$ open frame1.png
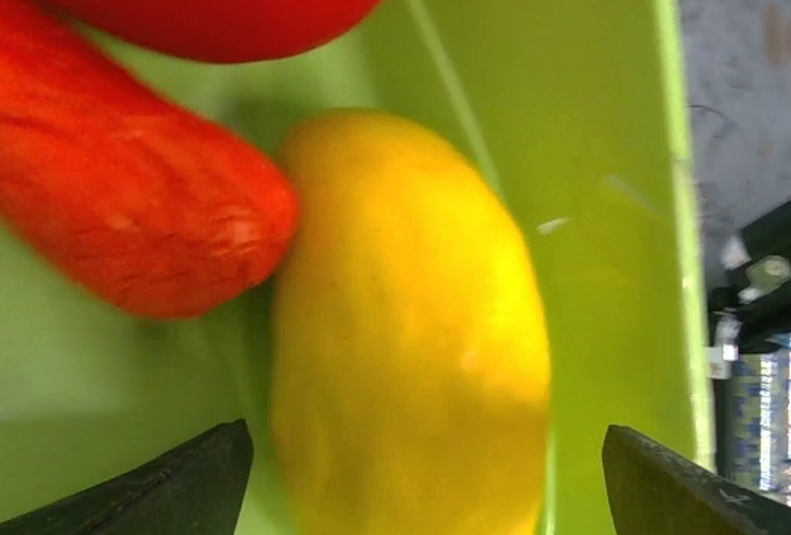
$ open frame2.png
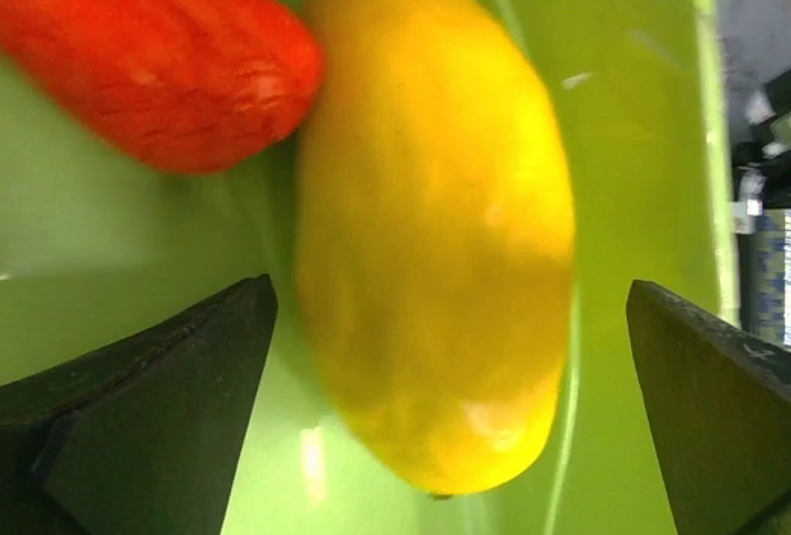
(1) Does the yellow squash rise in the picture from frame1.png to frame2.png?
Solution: yes
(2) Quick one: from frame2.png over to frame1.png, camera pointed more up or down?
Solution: up
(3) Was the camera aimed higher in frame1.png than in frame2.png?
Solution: yes
